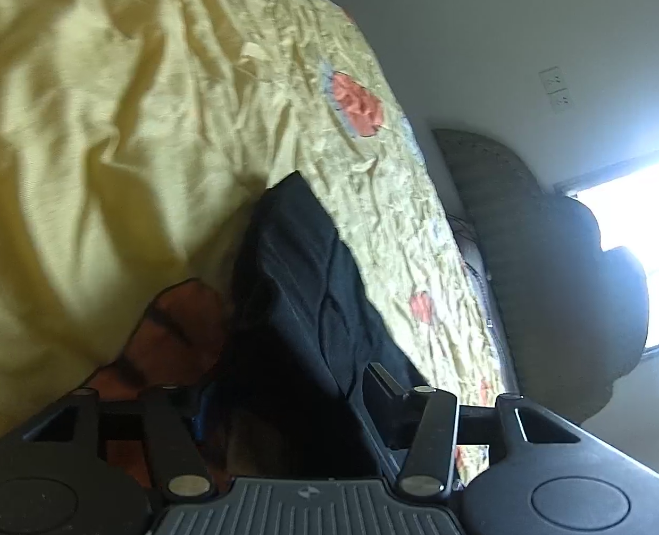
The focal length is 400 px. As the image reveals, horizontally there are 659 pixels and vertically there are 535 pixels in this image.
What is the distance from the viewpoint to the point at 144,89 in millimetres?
149

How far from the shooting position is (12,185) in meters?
0.088

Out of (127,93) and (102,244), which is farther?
(127,93)

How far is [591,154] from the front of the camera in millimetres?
1307

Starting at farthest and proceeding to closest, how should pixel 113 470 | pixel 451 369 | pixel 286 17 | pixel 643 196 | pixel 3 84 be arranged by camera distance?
pixel 643 196 > pixel 451 369 > pixel 286 17 > pixel 3 84 > pixel 113 470

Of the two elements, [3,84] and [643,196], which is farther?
[643,196]

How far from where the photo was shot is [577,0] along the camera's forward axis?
3.335 feet

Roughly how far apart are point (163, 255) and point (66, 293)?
46 millimetres

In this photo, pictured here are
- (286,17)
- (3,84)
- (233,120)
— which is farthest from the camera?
(286,17)

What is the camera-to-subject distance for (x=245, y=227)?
200 mm

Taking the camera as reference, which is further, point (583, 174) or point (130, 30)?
point (583, 174)

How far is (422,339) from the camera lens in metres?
0.449

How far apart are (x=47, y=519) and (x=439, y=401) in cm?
9.1

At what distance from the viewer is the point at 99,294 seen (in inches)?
4.58

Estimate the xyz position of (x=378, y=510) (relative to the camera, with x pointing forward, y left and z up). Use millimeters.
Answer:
(54, -8, -38)

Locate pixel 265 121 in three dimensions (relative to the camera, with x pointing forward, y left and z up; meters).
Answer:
(0.245, 0.041, 0.095)

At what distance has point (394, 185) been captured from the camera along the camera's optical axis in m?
0.512

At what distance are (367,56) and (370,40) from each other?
2.781ft

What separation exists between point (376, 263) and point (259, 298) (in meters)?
0.234

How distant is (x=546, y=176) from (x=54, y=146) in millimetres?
1649

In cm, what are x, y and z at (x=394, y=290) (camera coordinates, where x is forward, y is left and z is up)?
(40.0, -6.6, -2.3)

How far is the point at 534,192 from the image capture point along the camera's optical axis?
4.629ft

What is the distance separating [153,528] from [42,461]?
28 mm
